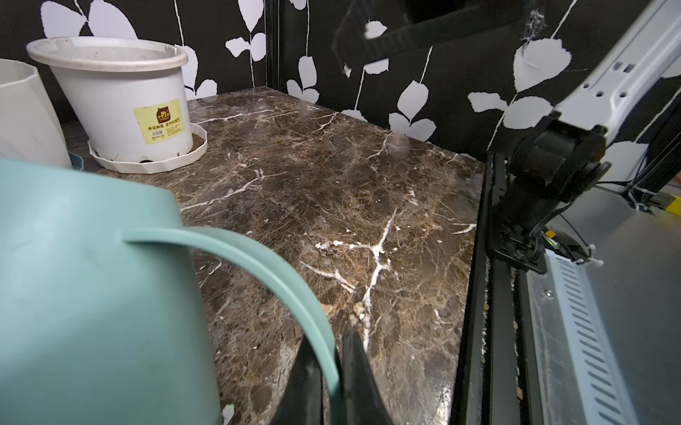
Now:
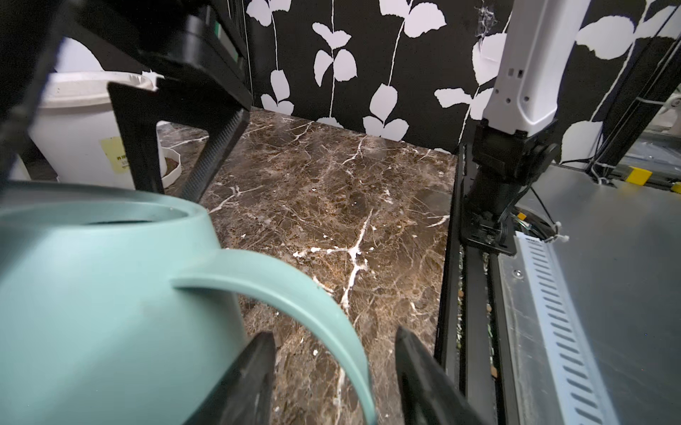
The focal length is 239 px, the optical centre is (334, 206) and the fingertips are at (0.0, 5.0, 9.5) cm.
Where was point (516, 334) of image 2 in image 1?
[545, 358]
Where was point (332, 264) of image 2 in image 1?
[355, 260]
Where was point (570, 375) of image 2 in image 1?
[602, 408]
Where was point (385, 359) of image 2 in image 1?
[407, 365]
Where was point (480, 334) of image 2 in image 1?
[506, 351]
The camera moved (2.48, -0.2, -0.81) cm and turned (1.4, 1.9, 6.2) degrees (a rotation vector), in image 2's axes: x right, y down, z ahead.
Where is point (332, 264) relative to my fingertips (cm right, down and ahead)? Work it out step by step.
Same point in image 1: (355, 260)
Lens distortion: small
With the camera's turn undone = (355, 260) rotated by (-1.4, -1.9, -6.2) degrees = (353, 264)
Shift in x = 353 - 332 = 21 px
Pixels from centre = 353 - 334 = 19 px
Depth = (focal length × move right - pixels from centre × move ahead) / shift = (239 × 2.48 - 19 × (-0.81)) / 21 = (592.72 - (-15.39)) / 21 = 608.11 / 21 = 29.0 cm
Right of the camera ≈ -0.2 cm
Down from the camera ≈ 6.7 cm
From the fingertips = (right, down, depth) - fingertips = (-0.2, 6.7, 29.0) - (0.0, 5.0, 9.5) = (-0.2, 1.7, 19.5) cm
Is that point where the fingertips would close? no
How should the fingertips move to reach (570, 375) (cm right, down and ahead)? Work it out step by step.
Same point in image 1: (602, 408)
Lens distortion: small
With the camera's turn undone = (602, 408) rotated by (-1.4, -1.9, -6.2) degrees = (609, 381)
Shift in x = 609 - 570 = 39 px
Pixels from centre = 609 - 334 = 275 px
Depth = (focal length × move right - pixels from centre × move ahead) / shift = (239 × 2.48 - 275 × (-0.81)) / 39 = (592.72 - (-222.75)) / 39 = 815.47 / 39 = 20.9 cm
Right of the camera ≈ 20.7 cm
Down from the camera ≈ 14.0 cm
From the fingertips = (right, down, depth) - fingertips = (20.7, 14.0, 20.9) - (0.0, 5.0, 9.5) = (20.7, 9.0, 11.4) cm
Is that point where the fingertips would close? no
